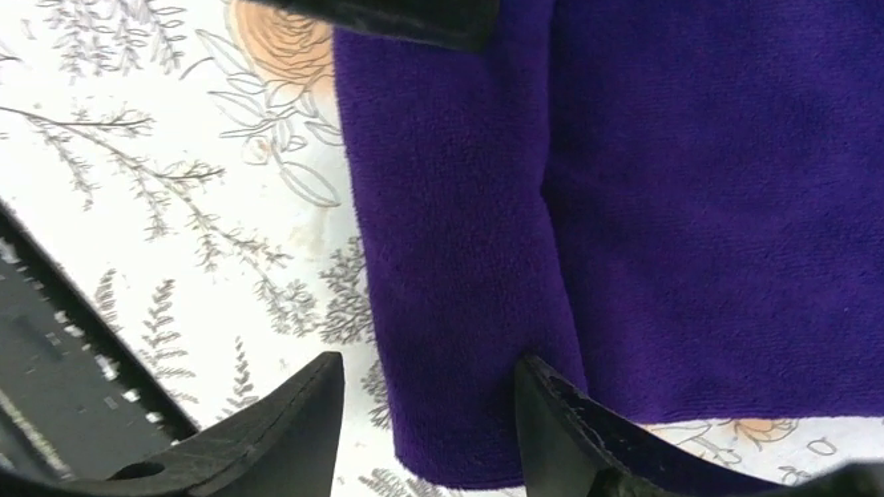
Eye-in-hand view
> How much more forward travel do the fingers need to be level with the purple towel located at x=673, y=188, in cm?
4.1 cm
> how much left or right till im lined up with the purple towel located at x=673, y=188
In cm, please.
right by 6.7 cm
